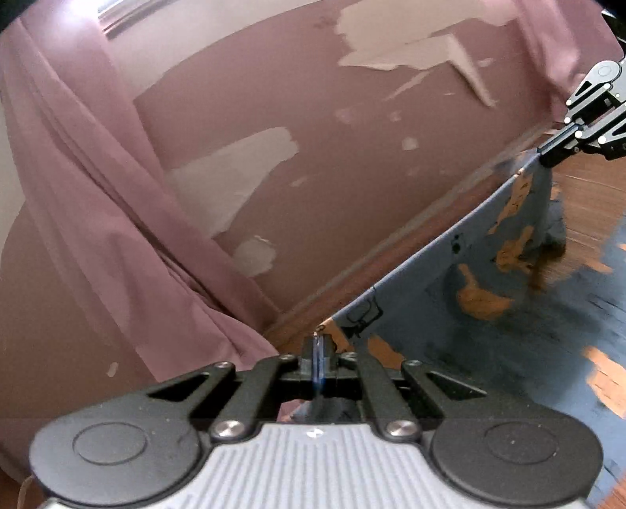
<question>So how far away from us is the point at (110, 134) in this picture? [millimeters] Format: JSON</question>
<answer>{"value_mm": 343}</answer>
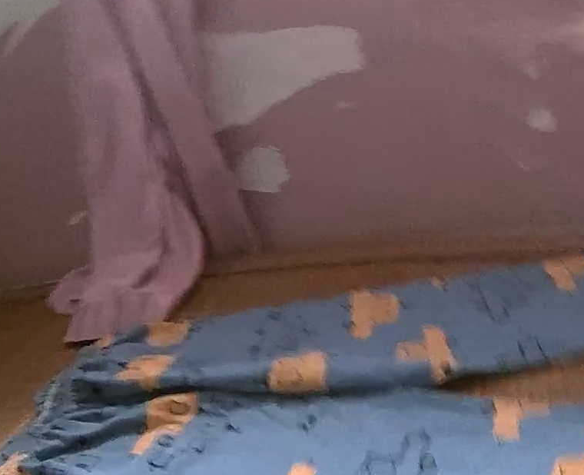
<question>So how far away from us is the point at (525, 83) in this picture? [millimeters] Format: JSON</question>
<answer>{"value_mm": 638}</answer>
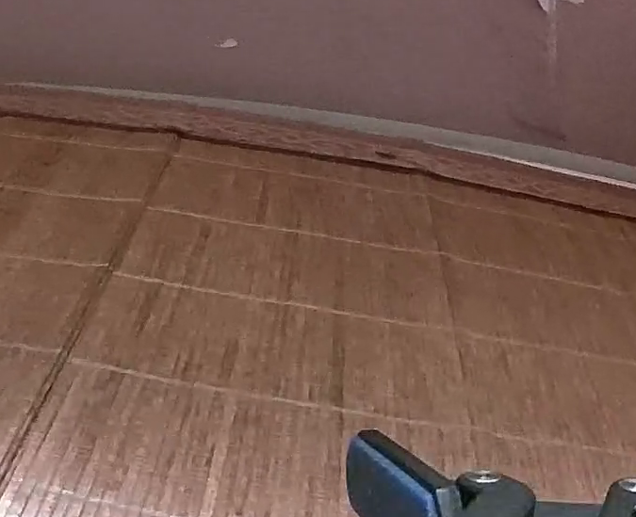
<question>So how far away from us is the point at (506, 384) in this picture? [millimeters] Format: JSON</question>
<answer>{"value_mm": 300}</answer>
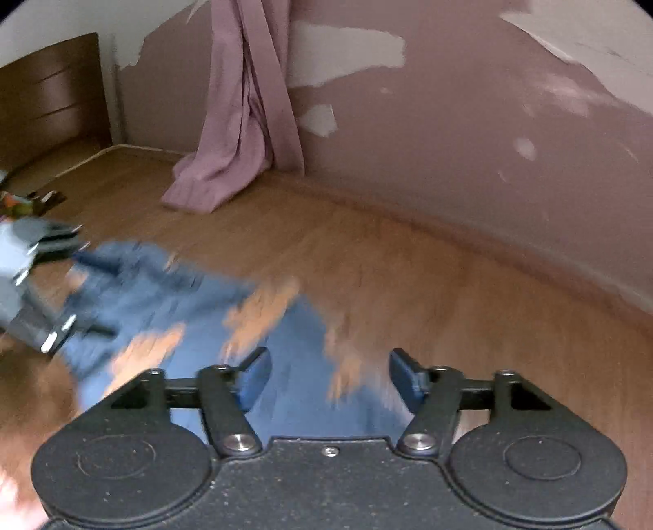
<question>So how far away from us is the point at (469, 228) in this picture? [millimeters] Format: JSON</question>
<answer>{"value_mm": 416}</answer>
